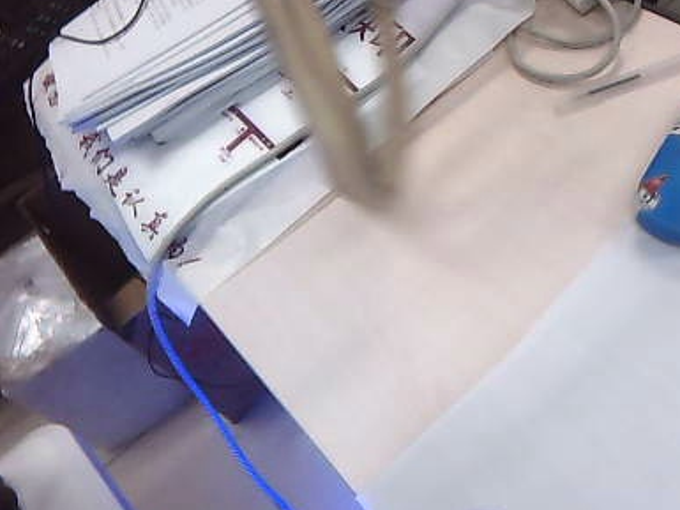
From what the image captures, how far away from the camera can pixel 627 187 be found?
0.58 m

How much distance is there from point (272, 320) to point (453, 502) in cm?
21.1

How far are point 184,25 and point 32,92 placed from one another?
8.86 inches

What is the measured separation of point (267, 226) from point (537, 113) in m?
0.25

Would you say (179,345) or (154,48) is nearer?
(154,48)

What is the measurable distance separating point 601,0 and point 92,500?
574mm

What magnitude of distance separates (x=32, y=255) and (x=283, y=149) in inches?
37.35

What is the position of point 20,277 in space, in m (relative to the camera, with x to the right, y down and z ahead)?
(-0.557, 0.040, 1.494)

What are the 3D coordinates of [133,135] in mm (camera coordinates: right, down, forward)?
(-184, -108, 748)

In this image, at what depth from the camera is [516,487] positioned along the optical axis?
49.5 cm

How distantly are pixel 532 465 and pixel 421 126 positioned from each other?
12.46 inches

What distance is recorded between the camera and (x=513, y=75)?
0.68 meters

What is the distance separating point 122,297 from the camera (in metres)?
1.29

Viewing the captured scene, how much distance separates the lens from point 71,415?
4.851ft

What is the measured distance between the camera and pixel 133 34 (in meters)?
0.81

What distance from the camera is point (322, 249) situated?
0.66 metres

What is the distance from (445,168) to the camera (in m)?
0.66

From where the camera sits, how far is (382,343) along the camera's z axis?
0.59 metres

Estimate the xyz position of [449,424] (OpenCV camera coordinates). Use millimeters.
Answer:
(73, 114, 536)

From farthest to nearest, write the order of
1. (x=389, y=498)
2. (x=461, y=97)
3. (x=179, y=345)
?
(x=179, y=345) → (x=461, y=97) → (x=389, y=498)

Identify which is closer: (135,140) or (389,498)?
(389,498)

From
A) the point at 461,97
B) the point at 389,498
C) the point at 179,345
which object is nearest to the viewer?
the point at 389,498
